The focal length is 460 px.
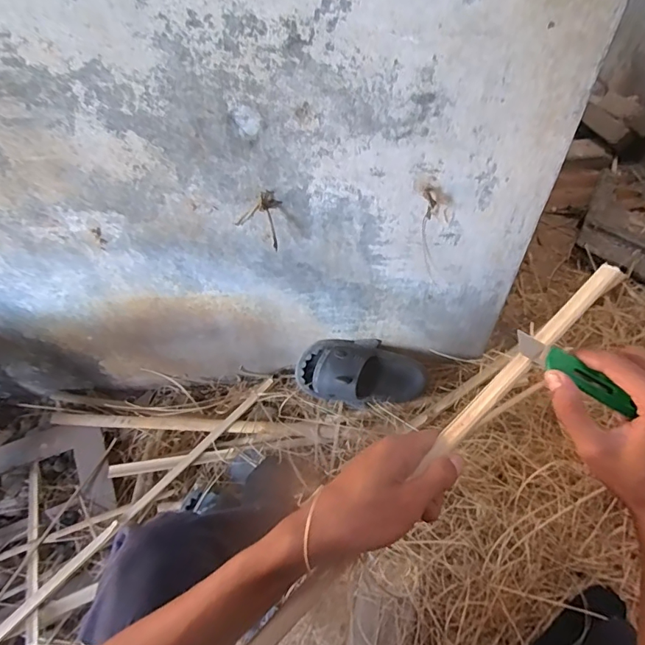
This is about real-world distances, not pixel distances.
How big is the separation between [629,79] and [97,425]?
1.848m

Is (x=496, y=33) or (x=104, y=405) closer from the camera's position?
(x=496, y=33)

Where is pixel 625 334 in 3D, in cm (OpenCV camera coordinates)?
(69.5, 2.8, 104.5)

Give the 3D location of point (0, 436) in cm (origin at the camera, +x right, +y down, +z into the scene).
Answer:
(-78.4, 27.9, 110.9)

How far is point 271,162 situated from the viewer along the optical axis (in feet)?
2.036

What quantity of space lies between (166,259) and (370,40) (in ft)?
1.512

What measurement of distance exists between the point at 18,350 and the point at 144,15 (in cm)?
80.4

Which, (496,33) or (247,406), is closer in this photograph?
(496,33)

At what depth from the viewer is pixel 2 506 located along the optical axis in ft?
3.204

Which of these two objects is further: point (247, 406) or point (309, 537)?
point (247, 406)

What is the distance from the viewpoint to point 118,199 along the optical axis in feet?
2.186

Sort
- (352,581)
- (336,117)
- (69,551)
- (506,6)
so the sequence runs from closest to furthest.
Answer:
(506,6) < (336,117) < (352,581) < (69,551)

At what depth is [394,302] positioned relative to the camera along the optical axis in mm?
881

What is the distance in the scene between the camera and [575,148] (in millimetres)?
1429

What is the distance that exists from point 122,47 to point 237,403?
0.753m

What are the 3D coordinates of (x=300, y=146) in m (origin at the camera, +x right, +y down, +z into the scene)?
(-0.029, -0.234, 0.606)

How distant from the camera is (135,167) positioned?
625 mm

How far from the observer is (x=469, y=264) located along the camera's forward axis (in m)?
0.799

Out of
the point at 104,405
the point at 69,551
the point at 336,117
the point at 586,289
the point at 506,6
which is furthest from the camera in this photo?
the point at 104,405

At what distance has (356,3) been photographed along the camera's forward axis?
1.552 feet

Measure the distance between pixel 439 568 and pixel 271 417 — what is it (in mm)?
439

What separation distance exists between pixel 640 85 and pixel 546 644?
155.6 centimetres

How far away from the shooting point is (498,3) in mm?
474
